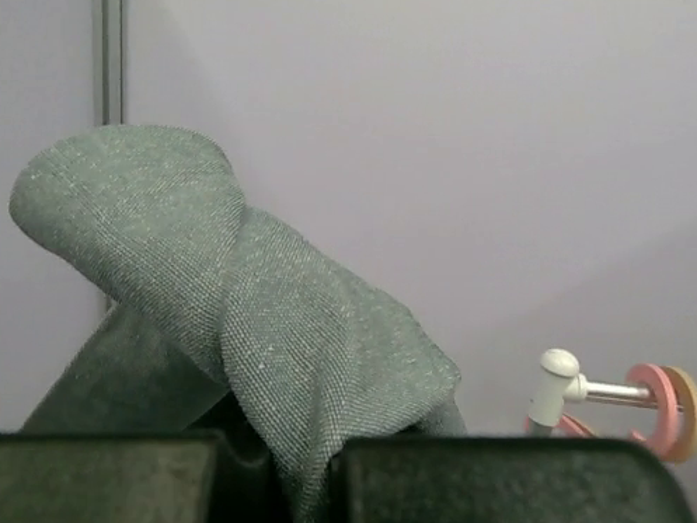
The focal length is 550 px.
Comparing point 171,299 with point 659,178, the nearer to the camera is point 171,299.
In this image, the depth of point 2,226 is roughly 66.1 cm.
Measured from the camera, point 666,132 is 69.7 cm away.
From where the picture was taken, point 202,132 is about 67.7 cm away.
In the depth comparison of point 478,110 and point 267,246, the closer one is point 267,246.
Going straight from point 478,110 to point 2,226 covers 61.3 cm.
